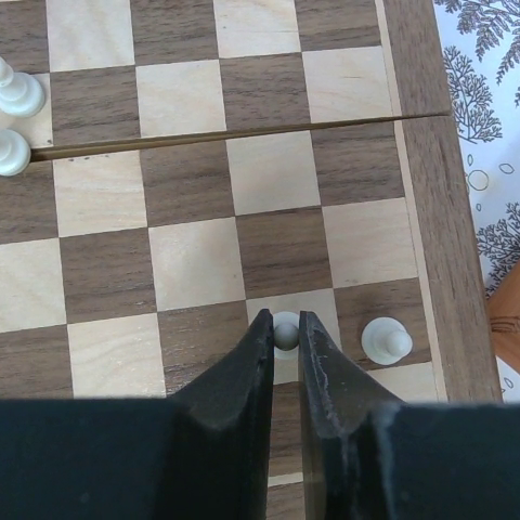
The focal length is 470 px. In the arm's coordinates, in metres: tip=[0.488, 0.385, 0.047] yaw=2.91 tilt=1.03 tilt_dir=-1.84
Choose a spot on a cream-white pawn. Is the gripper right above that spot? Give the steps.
Cream-white pawn: pixel (20, 96)
Going straight down, the gripper lands at: (286, 324)
Error right in the picture ≈ -0.091 m
Error up in the picture ≈ 0.075 m
Picture right, in the arm's axes = (cos(yaw), sin(yaw)) = (cos(2.91), sin(2.91)) = (-0.973, 0.230)
Picture up, in the arm's axes = (-sin(yaw), cos(yaw)) = (-0.230, -0.973)
Move = error right · picture right + error up · picture up = -0.091 · (-0.973, 0.230) + 0.075 · (-0.230, -0.973) = (0.071, -0.094) m
Target = tip + move = (0.488, 0.385) + (0.071, -0.094) = (0.559, 0.291) m
Length of the move = √(0.071² + (-0.094)²) = 0.118 m
Lined up (within 0.02 m)? 0.118 ≥ 0.02, so no
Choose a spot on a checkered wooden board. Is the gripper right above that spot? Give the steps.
Checkered wooden board: pixel (153, 69)
Going straight down, the gripper lands at: (286, 324)
Error right in the picture ≈ -0.048 m
Error up in the picture ≈ 0.091 m
Picture right, in the arm's axes = (cos(yaw), sin(yaw)) = (cos(2.91), sin(2.91)) = (-0.973, 0.230)
Picture up, in the arm's axes = (-sin(yaw), cos(yaw)) = (-0.230, -0.973)
Move = error right · picture right + error up · picture up = -0.048 · (-0.973, 0.230) + 0.091 · (-0.230, -0.973) = (0.026, -0.100) m
Target = tip + move = (0.488, 0.385) + (0.026, -0.100) = (0.514, 0.285) m
Length of the move = √(0.026² + (-0.100)²) = 0.103 m
Lined up (within 0.02 m)? 0.103 ≥ 0.02, so no
